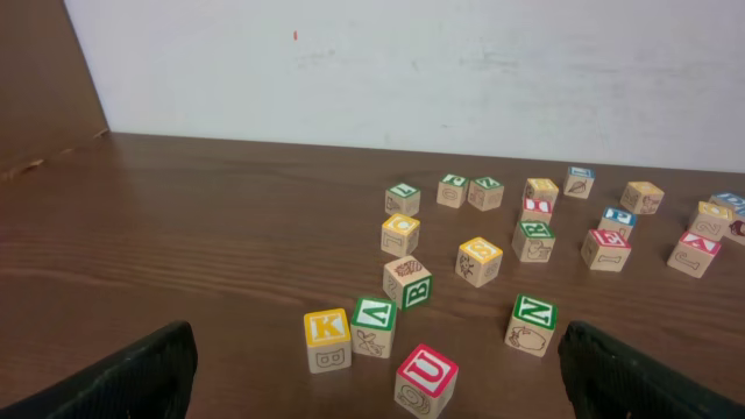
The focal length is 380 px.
Along where the gripper points, the separation between its tips and the block at (327, 327) is 13.2 cm.
Measured left/right from the fingertips, the block at (327, 327) sits 3.3 cm left.
